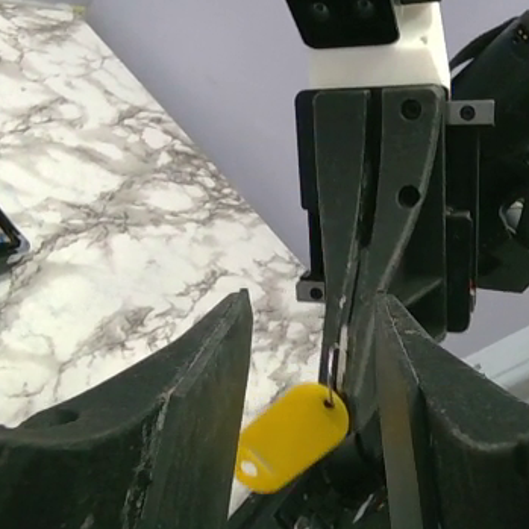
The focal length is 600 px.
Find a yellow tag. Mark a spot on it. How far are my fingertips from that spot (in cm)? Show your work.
Where the fingertips would meet: at (312, 309), depth ≈ 14.9 cm
Yellow tag: at (308, 420), depth ≈ 18.3 cm
Ahead = object depth − fingertip depth = 18.3 − 14.9 = 3.4 cm
Right of the fingertips ≈ -0.3 cm
Down from the fingertips ≈ 3.9 cm
Straight-line distance = √(ahead² + right² + down²) = √(3.4² + (-0.3)² + 3.9²) = 5.2 cm
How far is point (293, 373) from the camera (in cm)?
71.8
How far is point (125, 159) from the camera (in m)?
0.777
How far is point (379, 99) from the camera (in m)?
0.229
